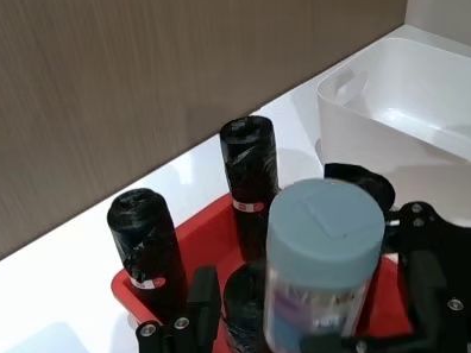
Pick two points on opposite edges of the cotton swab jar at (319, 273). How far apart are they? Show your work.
True span: about 4.0 cm
Opposite edges: (267, 269), (371, 278)
Apparent span = sqrt((371 - 267)^2 + (278 - 269)^2) = 104 px
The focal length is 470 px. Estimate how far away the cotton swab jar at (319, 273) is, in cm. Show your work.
Distance from the camera = focal length * true span / apparent span = 470 * 4.0 / 104 = 18.1 cm
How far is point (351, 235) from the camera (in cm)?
17.4
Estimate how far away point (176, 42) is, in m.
0.552
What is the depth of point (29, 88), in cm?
44.1
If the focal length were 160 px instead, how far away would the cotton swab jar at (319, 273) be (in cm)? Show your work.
Distance from the camera = focal length * true span / apparent span = 160 * 4.0 / 104 = 6.2 cm
